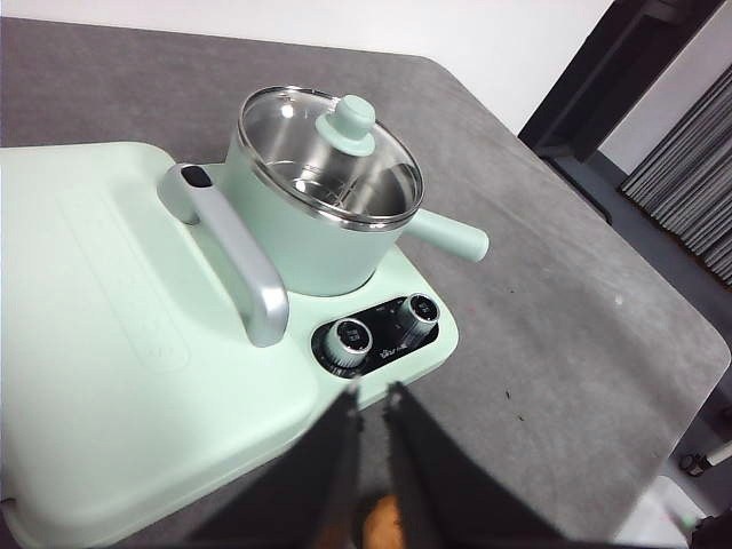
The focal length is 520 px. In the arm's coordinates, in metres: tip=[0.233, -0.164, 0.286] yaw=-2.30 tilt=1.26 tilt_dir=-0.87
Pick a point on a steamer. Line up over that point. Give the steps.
Steamer: at (310, 235)
Going straight down, the gripper lands: below the image
Error right in the image ≈ 0.000 m
Error up in the image ≈ 0.225 m
Image right, in the arm's axes = (cos(yaw), sin(yaw)) = (cos(-2.30), sin(-2.30)) = (-0.666, -0.746)
Image up, in the arm's axes = (-sin(yaw), cos(yaw)) = (0.746, -0.666)
Move = error right * image right + error up * image up = 0.000 * (-0.666, -0.746) + 0.225 * (0.746, -0.666) = (0.168, -0.150) m
Target = tip + move = (0.233, -0.164) + (0.168, -0.150) = (0.401, -0.314) m
Length of the move = sqrt(0.168^2 + (-0.150)^2) = 0.225 m
Lined up before moving (within 0.02 m)? 0.225 >= 0.02, so no
